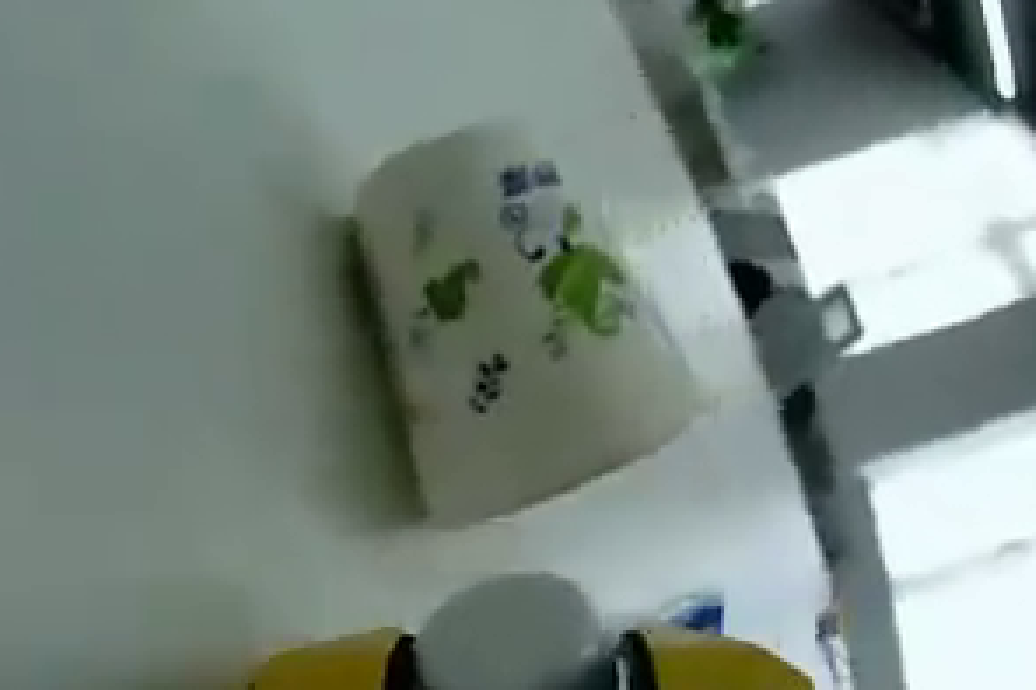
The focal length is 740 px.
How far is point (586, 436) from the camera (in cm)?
15.0
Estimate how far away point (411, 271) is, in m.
0.161
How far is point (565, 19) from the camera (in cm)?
55.9
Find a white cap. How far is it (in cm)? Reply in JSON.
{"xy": [512, 656], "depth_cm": 10.9}
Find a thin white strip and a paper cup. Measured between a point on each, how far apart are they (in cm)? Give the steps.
Thin white strip: at (1002, 78), depth ~ 354.2 cm
Paper cup: at (544, 376), depth ~ 15.0 cm
Gap in the image plane ~ 332.7 cm
Depth gap = 354.2 - 15.0 = 339.2 cm
Straight-line distance = sqrt(gap in the image plane**2 + depth gap**2) = sqrt(332.7**2 + 339.2**2) = 475.1 cm
